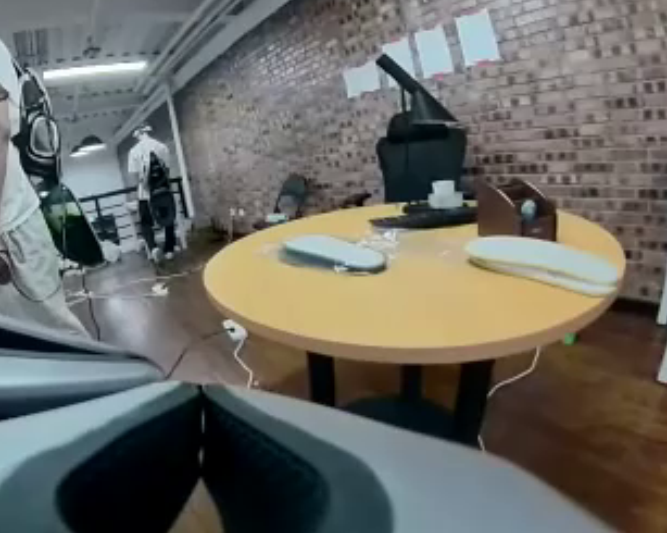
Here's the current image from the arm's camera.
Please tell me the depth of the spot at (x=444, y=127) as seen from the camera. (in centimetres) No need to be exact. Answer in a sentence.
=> The distance between the lens and the spot at (x=444, y=127) is 180 cm.
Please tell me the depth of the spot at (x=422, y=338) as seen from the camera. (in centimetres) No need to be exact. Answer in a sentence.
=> The distance between the lens and the spot at (x=422, y=338) is 44 cm.
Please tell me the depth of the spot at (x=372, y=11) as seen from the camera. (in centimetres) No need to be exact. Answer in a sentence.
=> The distance between the lens and the spot at (x=372, y=11) is 203 cm.
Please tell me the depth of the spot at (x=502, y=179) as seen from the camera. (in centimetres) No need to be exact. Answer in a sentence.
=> The distance between the lens and the spot at (x=502, y=179) is 198 cm.
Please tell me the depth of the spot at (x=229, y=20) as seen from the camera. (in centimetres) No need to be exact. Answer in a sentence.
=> The distance between the lens and the spot at (x=229, y=20) is 289 cm.
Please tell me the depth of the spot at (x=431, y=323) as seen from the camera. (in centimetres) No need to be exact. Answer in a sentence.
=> The distance between the lens and the spot at (x=431, y=323) is 47 cm.
